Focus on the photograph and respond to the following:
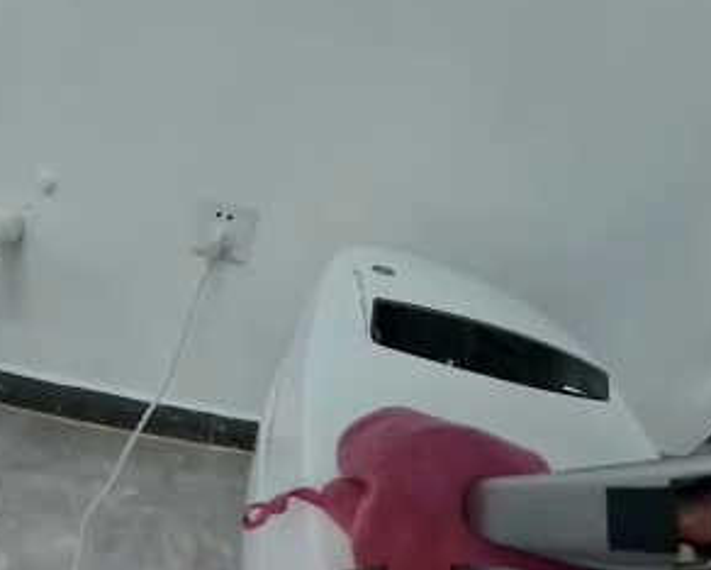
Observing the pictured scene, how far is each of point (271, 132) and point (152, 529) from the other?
24.83 inches

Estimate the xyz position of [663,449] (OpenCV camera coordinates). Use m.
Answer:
(1.037, 0.494, 0.885)

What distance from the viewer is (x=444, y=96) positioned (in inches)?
19.56

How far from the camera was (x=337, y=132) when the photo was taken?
19.97 inches

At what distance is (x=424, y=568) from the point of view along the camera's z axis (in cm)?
10.8

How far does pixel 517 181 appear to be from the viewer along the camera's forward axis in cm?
54.3

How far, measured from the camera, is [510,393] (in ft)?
0.89

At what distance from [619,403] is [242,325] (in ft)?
1.83

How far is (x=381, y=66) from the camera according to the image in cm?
47.9

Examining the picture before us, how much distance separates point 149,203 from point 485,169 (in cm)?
47.8

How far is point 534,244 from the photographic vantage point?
1.921 feet

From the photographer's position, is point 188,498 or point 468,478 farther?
point 188,498

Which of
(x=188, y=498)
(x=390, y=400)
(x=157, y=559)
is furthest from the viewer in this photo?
(x=188, y=498)

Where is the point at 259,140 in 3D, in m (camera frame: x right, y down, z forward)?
(-0.128, -0.195, 0.503)

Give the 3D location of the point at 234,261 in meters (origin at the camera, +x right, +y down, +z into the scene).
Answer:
(-0.178, -0.038, 0.557)

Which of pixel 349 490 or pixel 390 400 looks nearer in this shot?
pixel 349 490

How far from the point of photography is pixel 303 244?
22.02 inches

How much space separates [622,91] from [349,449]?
660 mm

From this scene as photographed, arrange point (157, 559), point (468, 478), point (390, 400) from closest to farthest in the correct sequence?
point (468, 478) < point (390, 400) < point (157, 559)

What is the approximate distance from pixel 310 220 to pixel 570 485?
1.644 feet

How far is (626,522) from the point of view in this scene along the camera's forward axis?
7.2cm

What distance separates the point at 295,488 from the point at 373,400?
0.07 meters
